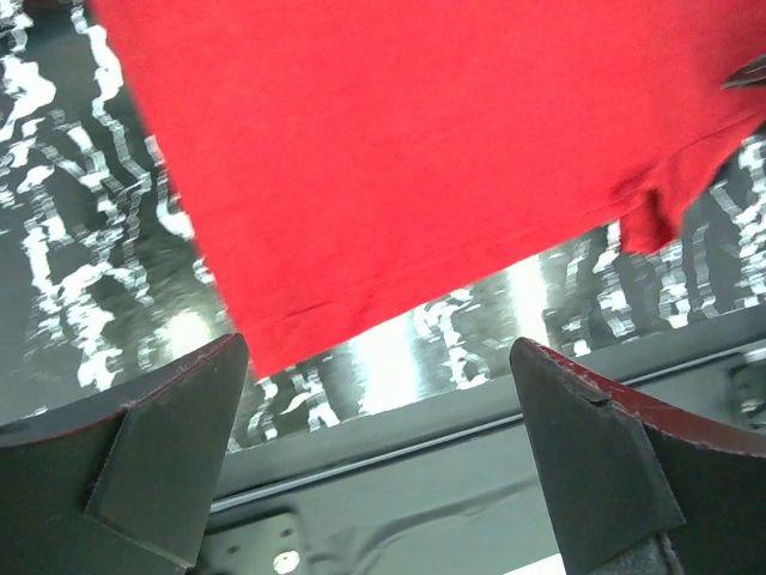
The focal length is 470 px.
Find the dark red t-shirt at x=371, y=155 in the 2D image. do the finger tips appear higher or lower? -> Lower.
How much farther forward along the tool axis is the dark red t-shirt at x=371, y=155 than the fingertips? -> Roughly 0.240 meters.
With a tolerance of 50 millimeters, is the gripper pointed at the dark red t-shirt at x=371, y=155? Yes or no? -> No.
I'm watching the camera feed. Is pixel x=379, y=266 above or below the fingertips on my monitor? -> Above.
